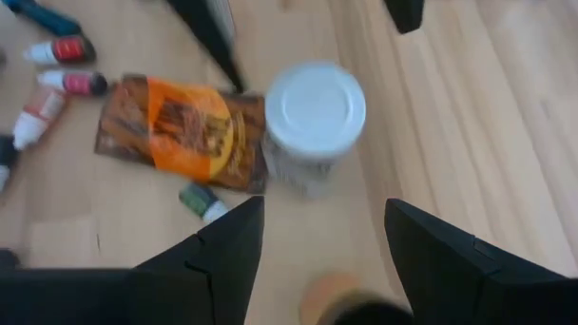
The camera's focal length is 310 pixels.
Q1. From the gripper's point of view, is the white lid at (314, 125) at most 0.04 m off center from its aim line? Answer yes or no.
A1. yes

Q2. In this photo, is the gripper on the left or the right side of the orange packet at (185, 134)?
A2. right

Q3. In the direction the gripper is pointing, would moving 0.2 m take the fingertips beyond the orange packet at (185, 134)? Answer yes or no.
A3. yes

Q4. The white lid at (314, 125) is the goal; which way does the orange packet at (185, 134) move relative to the camera: farther or closer?
A4. closer

